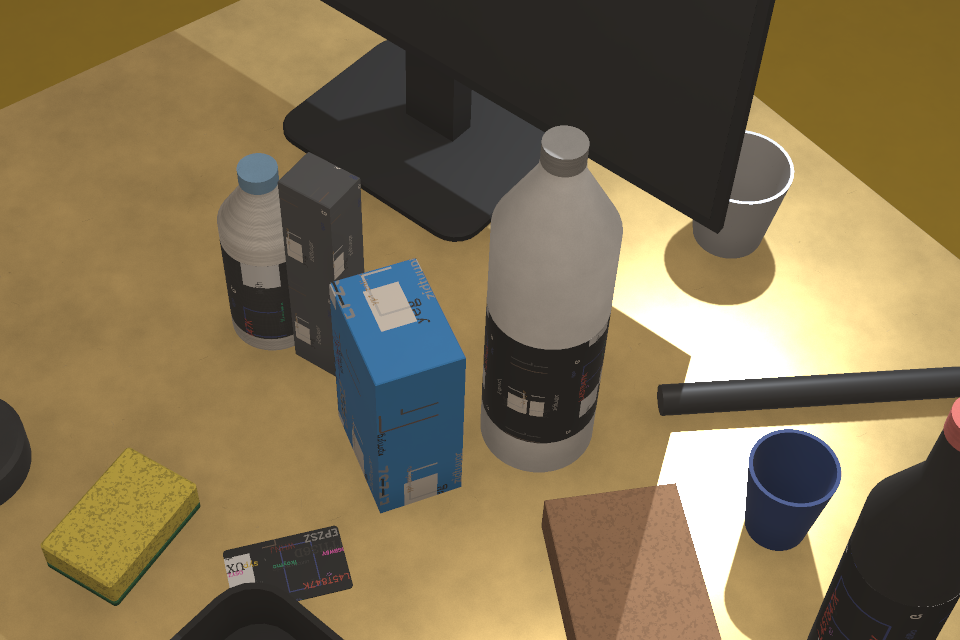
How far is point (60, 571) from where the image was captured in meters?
1.115

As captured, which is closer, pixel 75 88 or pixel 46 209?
pixel 46 209

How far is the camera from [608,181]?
1.377 metres

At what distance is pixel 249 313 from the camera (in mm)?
1217

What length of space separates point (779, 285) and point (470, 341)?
10.57 inches

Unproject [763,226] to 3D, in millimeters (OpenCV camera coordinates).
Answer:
(236, -78, 1293)

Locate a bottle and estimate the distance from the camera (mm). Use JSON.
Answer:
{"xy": [256, 256], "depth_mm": 1159}

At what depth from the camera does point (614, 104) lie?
3.925 ft

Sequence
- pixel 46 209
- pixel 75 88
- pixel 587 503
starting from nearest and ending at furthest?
pixel 587 503 < pixel 46 209 < pixel 75 88

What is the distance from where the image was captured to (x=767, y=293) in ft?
4.272

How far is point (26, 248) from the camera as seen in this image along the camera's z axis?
1.309m

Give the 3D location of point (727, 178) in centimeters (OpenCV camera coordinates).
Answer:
(18.6, -10.6, 116.5)

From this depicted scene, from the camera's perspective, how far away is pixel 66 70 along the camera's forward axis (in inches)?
110.62

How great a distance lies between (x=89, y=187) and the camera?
1.354 m

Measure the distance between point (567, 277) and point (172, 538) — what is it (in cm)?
36.3

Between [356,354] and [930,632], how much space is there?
0.418m

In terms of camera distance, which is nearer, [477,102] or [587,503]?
[587,503]

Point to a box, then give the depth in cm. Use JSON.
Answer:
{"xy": [398, 383], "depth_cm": 103.8}

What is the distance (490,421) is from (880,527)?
1.094ft
